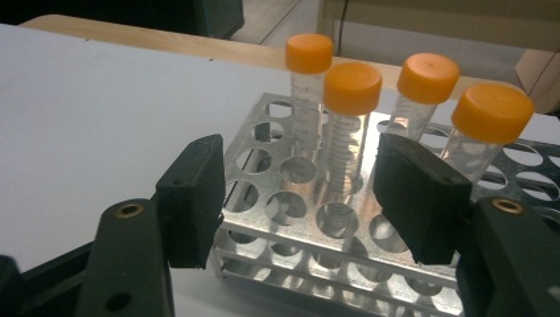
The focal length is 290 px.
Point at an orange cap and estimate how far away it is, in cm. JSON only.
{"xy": [428, 78], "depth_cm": 10.5}
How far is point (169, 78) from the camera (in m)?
0.34
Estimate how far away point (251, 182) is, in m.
0.14
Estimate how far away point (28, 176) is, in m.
0.23
